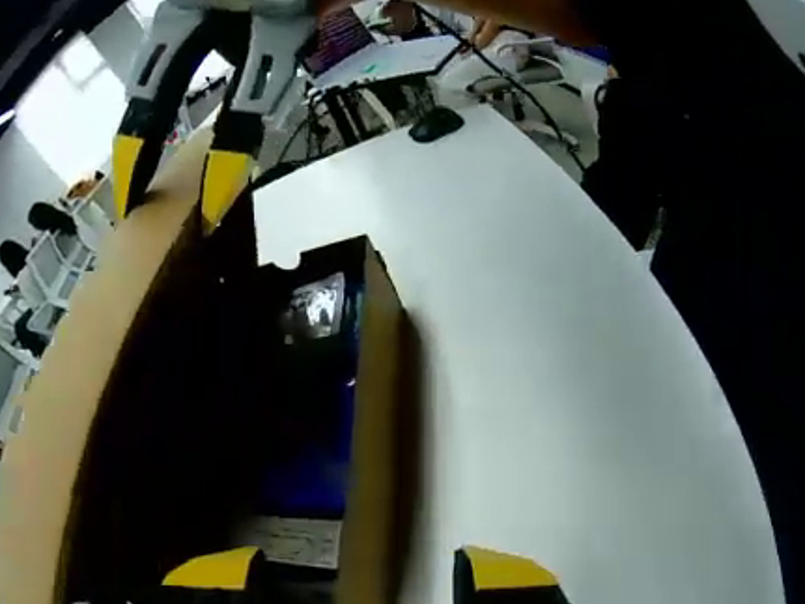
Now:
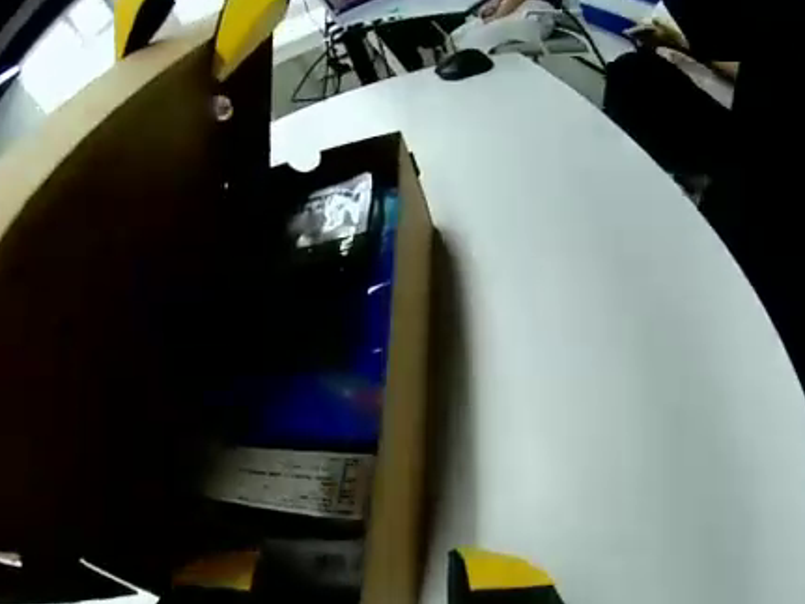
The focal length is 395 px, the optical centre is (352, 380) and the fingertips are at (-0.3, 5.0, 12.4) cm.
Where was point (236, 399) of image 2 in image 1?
[244, 476]
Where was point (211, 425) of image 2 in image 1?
[226, 498]
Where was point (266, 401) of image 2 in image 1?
[267, 478]
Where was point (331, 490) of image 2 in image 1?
[316, 546]
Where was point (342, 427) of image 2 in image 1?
[326, 497]
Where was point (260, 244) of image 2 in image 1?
[256, 339]
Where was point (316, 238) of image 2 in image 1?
[299, 337]
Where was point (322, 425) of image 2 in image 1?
[310, 496]
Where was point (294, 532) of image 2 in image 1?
[290, 576]
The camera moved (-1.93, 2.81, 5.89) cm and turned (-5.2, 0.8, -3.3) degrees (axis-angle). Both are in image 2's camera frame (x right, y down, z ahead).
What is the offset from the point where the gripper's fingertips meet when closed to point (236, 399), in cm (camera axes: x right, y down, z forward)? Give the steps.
In image 1: (244, 476)
Lens distortion: too large to triangulate
Depth ≈ 20.7 cm
Right of the camera ≈ -6.3 cm
Down from the camera ≈ 1.0 cm
Offset = (right, down, depth) − fingertips = (-6.3, 1.0, 20.7) − (-0.3, 5.0, 12.4) = (-6.0, -4.0, 8.3) cm
Between the fingers? no
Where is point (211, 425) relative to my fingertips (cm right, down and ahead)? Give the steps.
In image 1: (226, 498)
Lens distortion: too large to triangulate
Depth ≈ 20.2 cm
Right of the camera ≈ -7.6 cm
Down from the camera ≈ 2.4 cm
Offset = (right, down, depth) − fingertips = (-7.6, 2.4, 20.2) − (-0.3, 5.0, 12.4) = (-7.3, -2.6, 7.8) cm
Between the fingers? no
